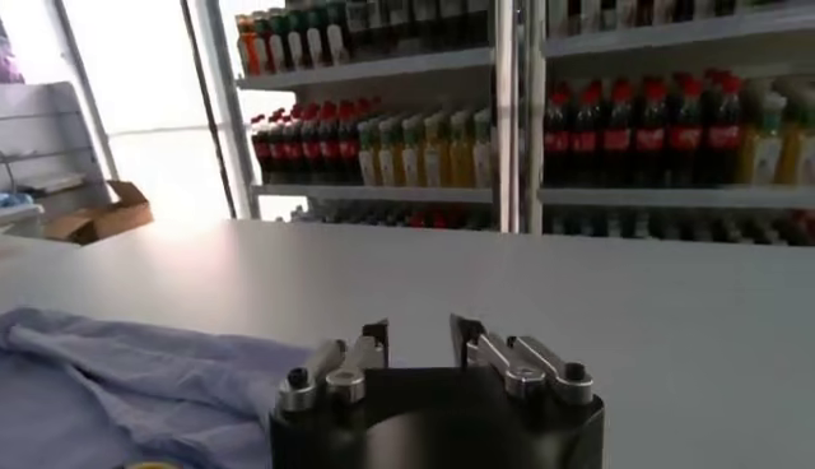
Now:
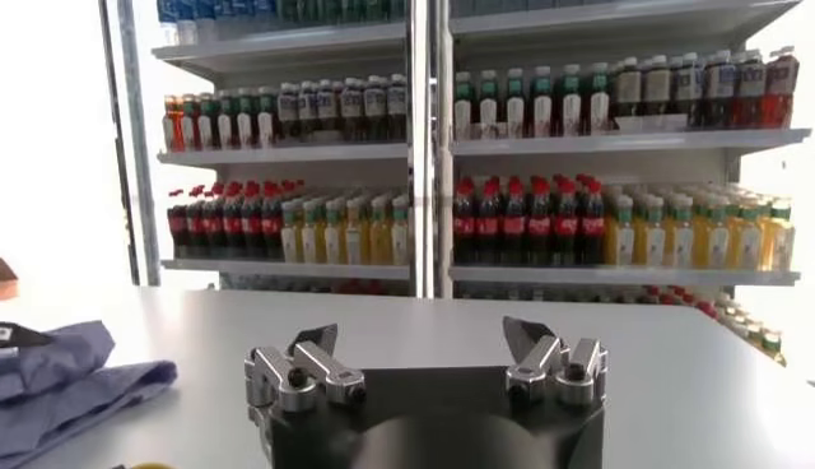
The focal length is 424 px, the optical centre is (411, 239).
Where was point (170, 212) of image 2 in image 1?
[254, 138]
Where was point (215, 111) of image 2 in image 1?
[285, 28]
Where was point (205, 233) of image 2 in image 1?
[287, 159]
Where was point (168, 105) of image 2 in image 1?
[241, 26]
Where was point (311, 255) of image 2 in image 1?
[389, 178]
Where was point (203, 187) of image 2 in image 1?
[282, 111]
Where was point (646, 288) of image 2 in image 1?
[789, 212]
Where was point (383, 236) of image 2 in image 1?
[464, 156]
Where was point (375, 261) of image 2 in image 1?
[455, 184]
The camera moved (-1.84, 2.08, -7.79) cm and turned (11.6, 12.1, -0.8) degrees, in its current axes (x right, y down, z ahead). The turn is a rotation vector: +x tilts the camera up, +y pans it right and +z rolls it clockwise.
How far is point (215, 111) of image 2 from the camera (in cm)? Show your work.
Same point in image 1: (285, 28)
Lens distortion: small
With the camera's turn undone = (285, 28) rotated by (-11.6, -12.1, 0.8) degrees = (197, 111)
Parallax in x = 197 - 215 = -18 px
Pixels from centre = 197 - 411 = -214 px
Depth = (focal length · move right - pixels from centre · move ahead) / parallax = (424 · (-1.84) - (-214) · (-7.79)) / (-18) = (-780.16 - 1667.06) / (-18) = -2447.22 / (-18) = 136.0 cm
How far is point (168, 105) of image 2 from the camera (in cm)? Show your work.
Same point in image 1: (241, 26)
Lens distortion: small
With the camera's turn undone = (241, 26) rotated by (-11.6, -12.1, 0.8) degrees = (148, 105)
Parallax in x = 148 - 168 = -20 px
Pixels from centre = 148 - 411 = -263 px
Depth = (focal length · move right - pixels from centre · move ahead) / parallax = (424 · (-1.84) - (-263) · (-7.79)) / (-20) = (-780.16 - 2048.77) / (-20) = -2828.93 / (-20) = 141.4 cm
